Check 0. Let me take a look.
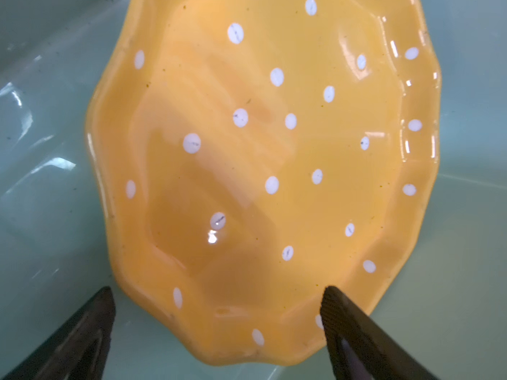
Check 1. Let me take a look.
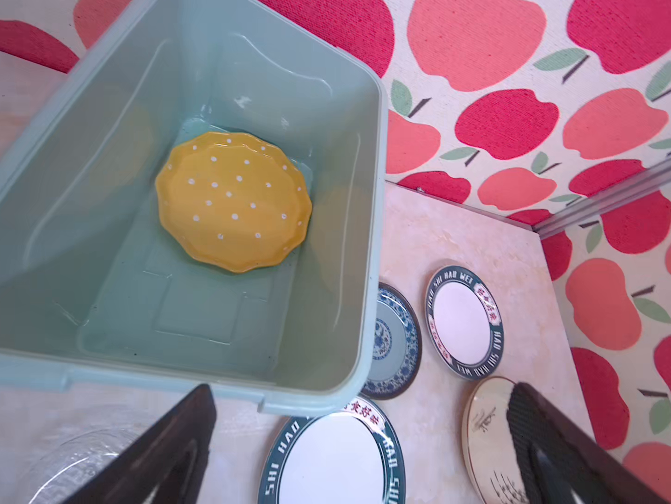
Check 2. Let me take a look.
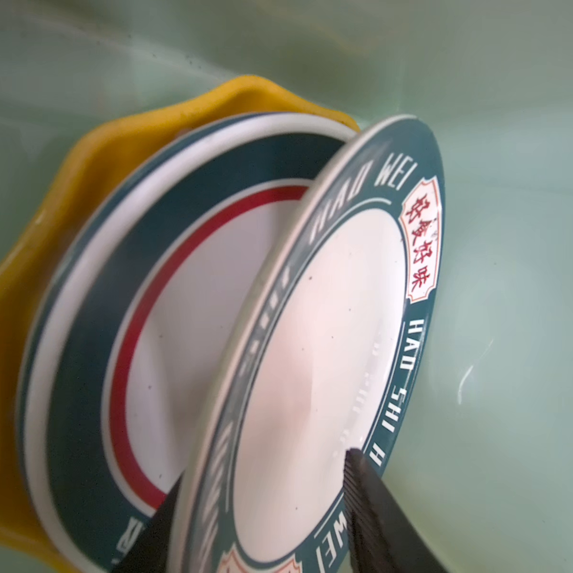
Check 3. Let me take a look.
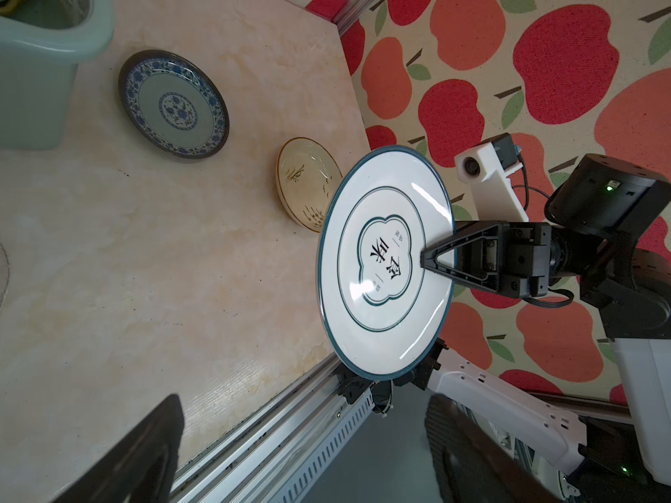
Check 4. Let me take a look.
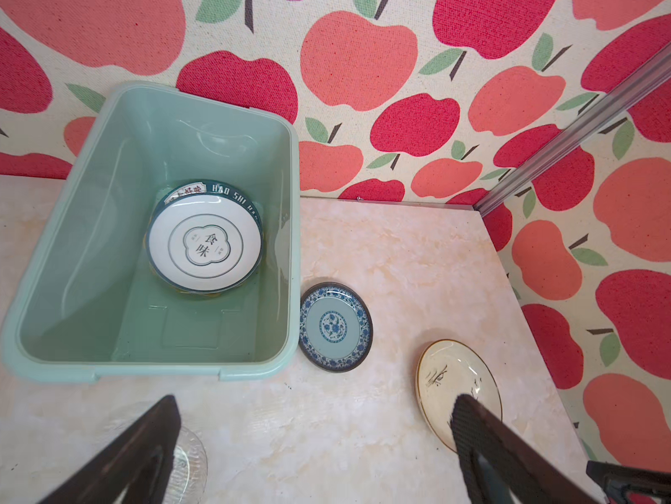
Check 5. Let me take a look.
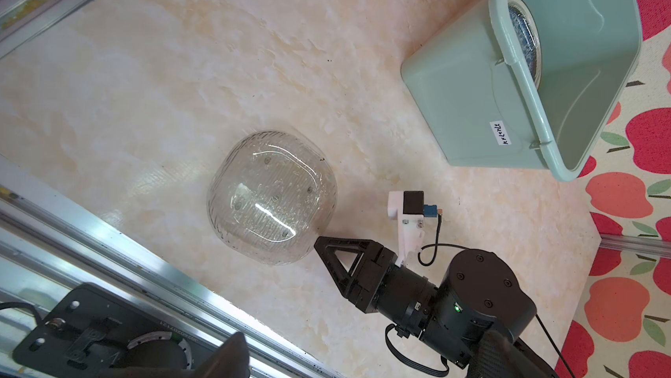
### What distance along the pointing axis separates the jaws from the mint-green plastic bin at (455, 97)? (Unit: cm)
33.4 cm

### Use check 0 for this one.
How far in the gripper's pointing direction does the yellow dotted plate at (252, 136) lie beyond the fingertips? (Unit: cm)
4.3 cm

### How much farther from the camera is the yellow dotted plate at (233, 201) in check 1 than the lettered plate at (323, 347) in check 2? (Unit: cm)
29.2 cm

